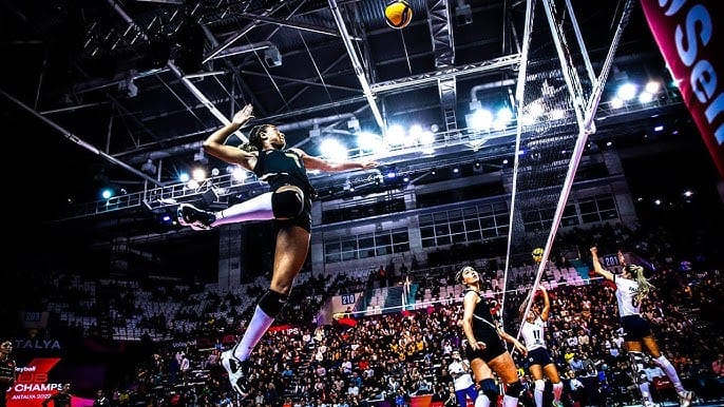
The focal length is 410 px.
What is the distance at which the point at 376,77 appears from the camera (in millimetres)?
17953

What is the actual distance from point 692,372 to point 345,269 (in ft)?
73.1

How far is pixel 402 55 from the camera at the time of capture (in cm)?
1800

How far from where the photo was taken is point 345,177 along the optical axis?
21703 mm

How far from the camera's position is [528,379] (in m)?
12.4

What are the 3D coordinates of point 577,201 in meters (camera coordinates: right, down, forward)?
(14.59, -0.11, 27.98)

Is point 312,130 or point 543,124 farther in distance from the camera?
point 312,130

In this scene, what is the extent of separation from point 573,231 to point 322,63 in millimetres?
19425

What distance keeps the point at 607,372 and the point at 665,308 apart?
6.60 meters

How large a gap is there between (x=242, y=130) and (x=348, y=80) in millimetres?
6591

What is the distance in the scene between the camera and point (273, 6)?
1294 cm

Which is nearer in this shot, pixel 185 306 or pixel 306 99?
pixel 306 99

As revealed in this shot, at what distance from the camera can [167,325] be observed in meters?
27.3

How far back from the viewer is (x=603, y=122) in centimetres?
1905

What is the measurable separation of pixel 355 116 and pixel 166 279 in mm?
23611

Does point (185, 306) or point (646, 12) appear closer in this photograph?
point (646, 12)

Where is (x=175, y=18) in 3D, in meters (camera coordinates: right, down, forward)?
(-5.72, -5.69, 12.71)

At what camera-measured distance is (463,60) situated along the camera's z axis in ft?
62.4

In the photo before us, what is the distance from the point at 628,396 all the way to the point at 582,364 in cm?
232

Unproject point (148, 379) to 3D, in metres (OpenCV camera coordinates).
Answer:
(-10.11, 8.31, 19.58)

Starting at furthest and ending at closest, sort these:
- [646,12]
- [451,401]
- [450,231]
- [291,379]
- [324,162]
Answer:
[450,231] → [291,379] → [451,401] → [324,162] → [646,12]

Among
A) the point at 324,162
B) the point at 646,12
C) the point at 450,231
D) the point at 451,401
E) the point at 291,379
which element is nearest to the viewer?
the point at 646,12

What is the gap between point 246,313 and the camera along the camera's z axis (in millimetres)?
27062
